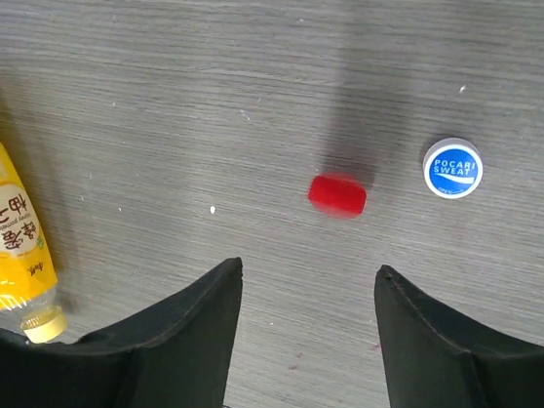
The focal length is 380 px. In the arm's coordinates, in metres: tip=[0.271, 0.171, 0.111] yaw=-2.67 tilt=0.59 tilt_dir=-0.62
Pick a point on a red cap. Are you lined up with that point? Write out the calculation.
Red cap: pixel (336, 192)
Where the gripper would land: (347, 213)
Gap right in the image ~ -0.007 m
Gap up in the image ~ 0.011 m
Image right, in the arm's axes = (cos(yaw), sin(yaw)) = (cos(-2.67), sin(-2.67)) = (-0.891, -0.454)
Image up, in the arm's axes = (-sin(yaw), cos(yaw)) = (0.454, -0.891)
Move = gap right * image right + gap up * image up = -0.007 * (-0.891, -0.454) + 0.011 * (0.454, -0.891) = (0.011, -0.007) m
Goal = tip + move = (0.271, 0.171) + (0.011, -0.007) = (0.282, 0.164) m
Length of the move = sqrt(0.011**2 + (-0.007)**2) = 0.013 m
Lined up (within 0.02 m)? 0.013 < 0.02, so yes
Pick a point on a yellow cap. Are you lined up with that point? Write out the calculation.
Yellow cap: pixel (46, 324)
Where the gripper would land: (347, 213)
Gap right in the image ~ -0.253 m
Gap up in the image ~ -0.124 m
Image right, in the arm's axes = (cos(yaw), sin(yaw)) = (cos(-2.67), sin(-2.67)) = (-0.891, -0.454)
Image up, in the arm's axes = (-sin(yaw), cos(yaw)) = (0.454, -0.891)
Move = gap right * image right + gap up * image up = -0.253 * (-0.891, -0.454) + (-0.124) * (0.454, -0.891) = (0.169, 0.225) m
Goal = tip + move = (0.271, 0.171) + (0.169, 0.225) = (0.440, 0.396) m
Length of the move = sqrt(0.169**2 + 0.225**2) = 0.281 m
Lined up (within 0.02 m)? 0.281 >= 0.02, so no
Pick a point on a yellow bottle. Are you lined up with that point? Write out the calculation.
Yellow bottle: pixel (26, 269)
Where the gripper would land: (347, 213)
Gap right in the image ~ -0.248 m
Gap up in the image ~ -0.068 m
Image right, in the arm's axes = (cos(yaw), sin(yaw)) = (cos(-2.67), sin(-2.67)) = (-0.891, -0.454)
Image up, in the arm's axes = (-sin(yaw), cos(yaw)) = (0.454, -0.891)
Move = gap right * image right + gap up * image up = -0.248 * (-0.891, -0.454) + (-0.068) * (0.454, -0.891) = (0.190, 0.173) m
Goal = tip + move = (0.271, 0.171) + (0.190, 0.173) = (0.461, 0.344) m
Length of the move = sqrt(0.190**2 + 0.173**2) = 0.257 m
Lined up (within 0.02 m)? 0.257 >= 0.02, so no
